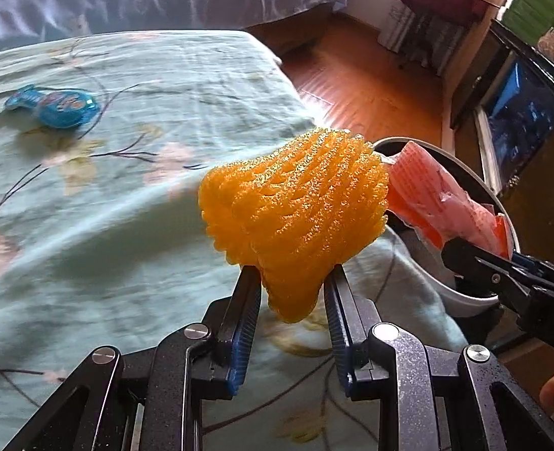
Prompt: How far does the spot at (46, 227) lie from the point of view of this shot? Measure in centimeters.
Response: About 14.4 cm from the camera.

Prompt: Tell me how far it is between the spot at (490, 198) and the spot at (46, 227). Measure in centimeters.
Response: The distance is about 41.8 cm.

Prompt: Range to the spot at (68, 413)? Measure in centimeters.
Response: I'd say 5.1 cm.

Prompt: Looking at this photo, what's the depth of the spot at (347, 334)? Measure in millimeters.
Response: Its depth is about 80 mm.

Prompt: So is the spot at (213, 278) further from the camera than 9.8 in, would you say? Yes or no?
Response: no

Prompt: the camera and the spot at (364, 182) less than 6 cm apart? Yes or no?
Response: no

